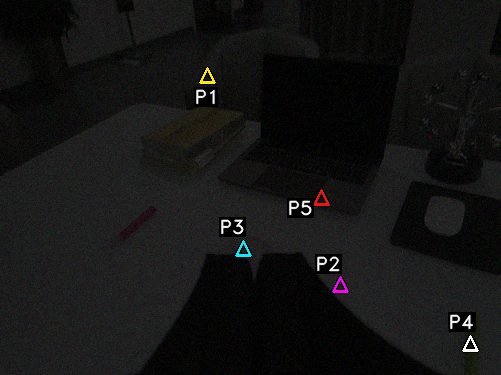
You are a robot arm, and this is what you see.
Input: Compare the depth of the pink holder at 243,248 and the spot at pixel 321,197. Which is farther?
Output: the spot at pixel 321,197
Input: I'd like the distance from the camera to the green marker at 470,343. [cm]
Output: 47.6 centimetres
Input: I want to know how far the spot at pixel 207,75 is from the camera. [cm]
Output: 130.8 centimetres
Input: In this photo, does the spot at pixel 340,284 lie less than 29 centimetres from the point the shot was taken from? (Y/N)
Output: N
